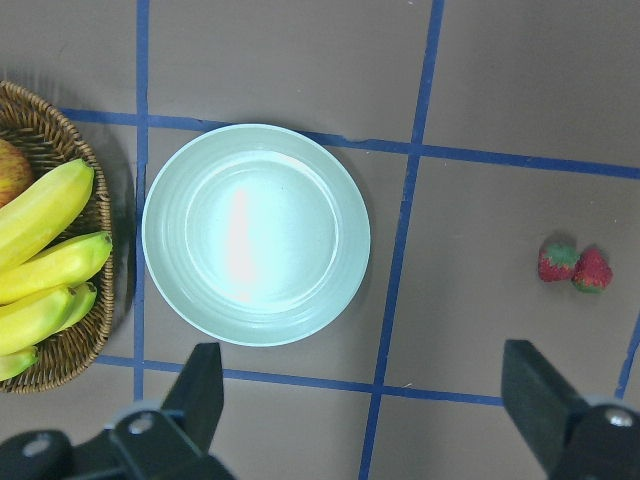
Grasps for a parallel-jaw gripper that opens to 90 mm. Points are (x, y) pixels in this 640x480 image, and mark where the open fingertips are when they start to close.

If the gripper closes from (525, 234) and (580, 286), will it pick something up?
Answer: No

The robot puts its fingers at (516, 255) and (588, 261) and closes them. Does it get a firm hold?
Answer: No

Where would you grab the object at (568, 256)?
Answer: [[531, 286], [573, 235]]

